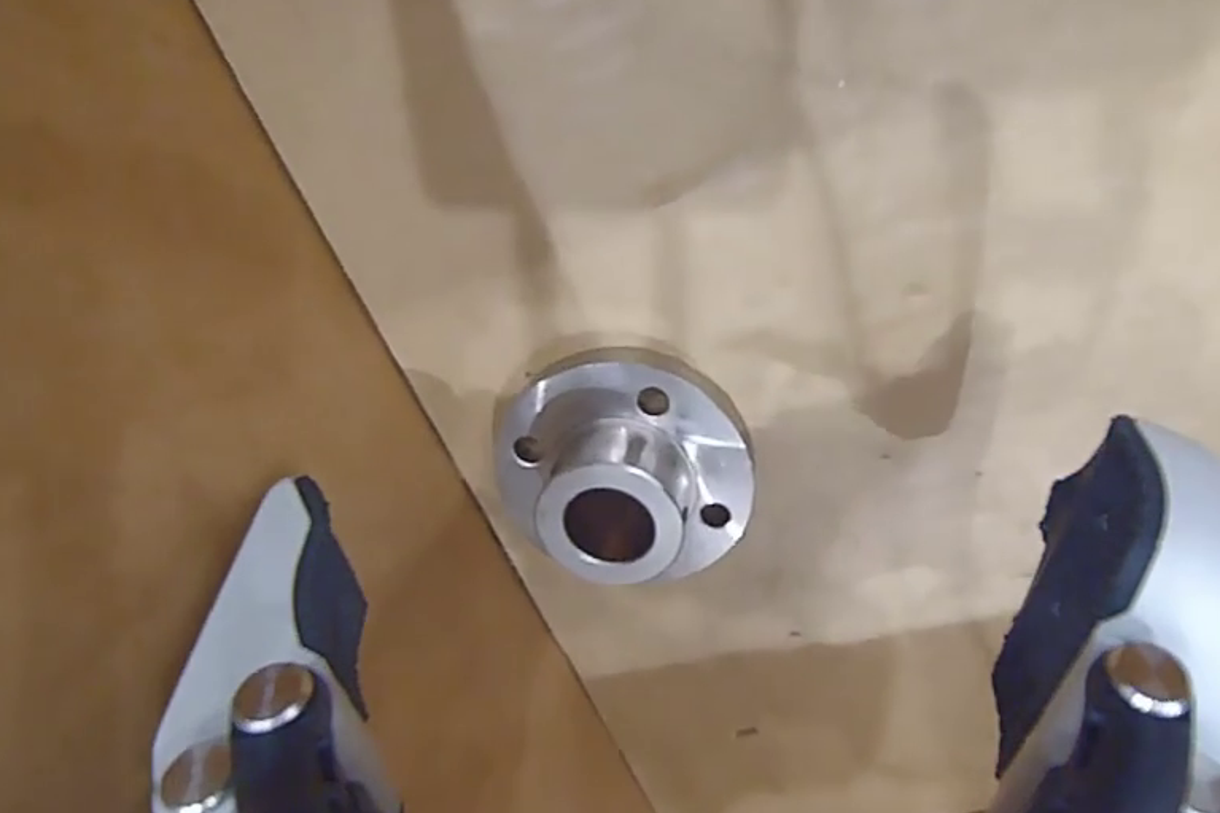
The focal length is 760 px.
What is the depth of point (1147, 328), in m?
0.140
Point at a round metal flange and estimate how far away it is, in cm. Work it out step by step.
Position in the image: (622, 454)
Edge pixels: (497, 466), (753, 466)
Size in the image = 753 - 497 = 256 px
Actual size ~ 5.4 cm
Distance = focal length * actual size / size in the image = 760 * 5.4 / 256 = 16.0 cm
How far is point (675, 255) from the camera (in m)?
0.141
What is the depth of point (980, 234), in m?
0.134
